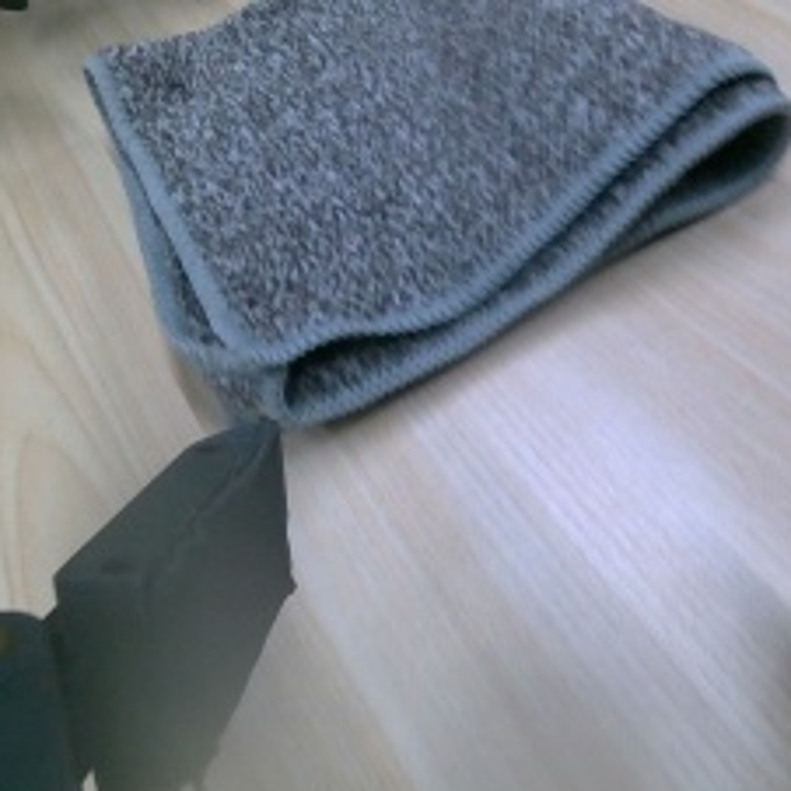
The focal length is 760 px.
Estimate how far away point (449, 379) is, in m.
0.16
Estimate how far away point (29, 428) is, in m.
0.17
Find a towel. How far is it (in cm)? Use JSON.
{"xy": [400, 159], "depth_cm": 17.5}
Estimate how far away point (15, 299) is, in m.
0.20
